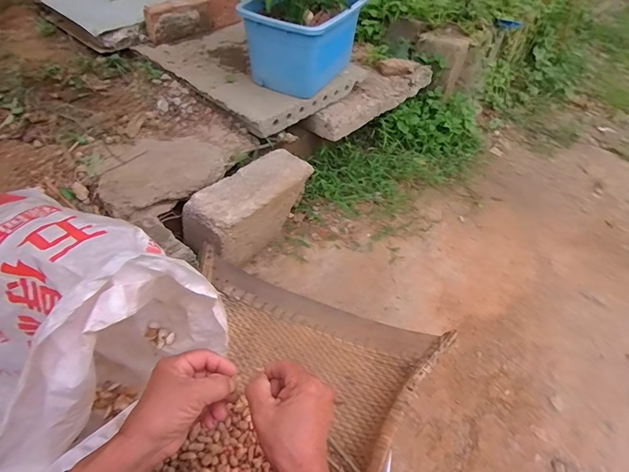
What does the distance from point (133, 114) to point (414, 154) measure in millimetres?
955

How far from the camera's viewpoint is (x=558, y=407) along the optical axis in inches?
35.17

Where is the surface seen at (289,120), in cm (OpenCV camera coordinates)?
(-7.3, -34.0, 112.6)

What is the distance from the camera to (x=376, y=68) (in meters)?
1.421

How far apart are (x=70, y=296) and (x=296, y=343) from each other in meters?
0.454

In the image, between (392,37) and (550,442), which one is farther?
(392,37)

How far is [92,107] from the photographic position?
1.067 meters

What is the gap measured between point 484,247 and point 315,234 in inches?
21.42

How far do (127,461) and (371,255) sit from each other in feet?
2.897

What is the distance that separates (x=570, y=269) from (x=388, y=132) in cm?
75.6

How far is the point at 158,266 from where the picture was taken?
45.1 centimetres

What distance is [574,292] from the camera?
43.95 inches

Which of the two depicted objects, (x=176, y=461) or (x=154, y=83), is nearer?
(x=176, y=461)

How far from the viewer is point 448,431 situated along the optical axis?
2.726 ft

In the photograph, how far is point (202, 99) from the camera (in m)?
1.146

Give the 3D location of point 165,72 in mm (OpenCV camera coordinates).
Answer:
(-478, -526, 1226)

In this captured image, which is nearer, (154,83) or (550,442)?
(550,442)

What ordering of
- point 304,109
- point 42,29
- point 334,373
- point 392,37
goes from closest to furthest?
1. point 334,373
2. point 304,109
3. point 42,29
4. point 392,37

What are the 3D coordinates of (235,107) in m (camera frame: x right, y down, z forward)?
(-0.227, -0.370, 1.099)

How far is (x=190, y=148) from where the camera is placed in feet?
3.342

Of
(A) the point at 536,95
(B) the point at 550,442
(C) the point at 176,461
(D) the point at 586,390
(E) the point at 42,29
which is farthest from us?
(A) the point at 536,95

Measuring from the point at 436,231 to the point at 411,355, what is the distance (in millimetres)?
616

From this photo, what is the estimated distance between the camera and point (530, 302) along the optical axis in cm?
107.9
